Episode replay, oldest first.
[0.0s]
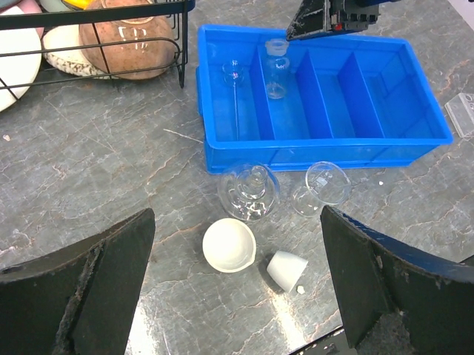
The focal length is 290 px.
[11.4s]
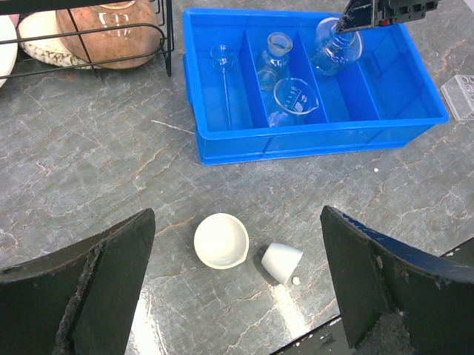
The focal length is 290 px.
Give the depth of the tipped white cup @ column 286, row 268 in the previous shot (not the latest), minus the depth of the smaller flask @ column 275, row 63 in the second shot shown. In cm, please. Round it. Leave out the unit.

-7

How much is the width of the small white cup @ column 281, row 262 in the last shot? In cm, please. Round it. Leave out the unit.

4

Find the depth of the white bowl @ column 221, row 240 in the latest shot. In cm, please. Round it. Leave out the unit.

35

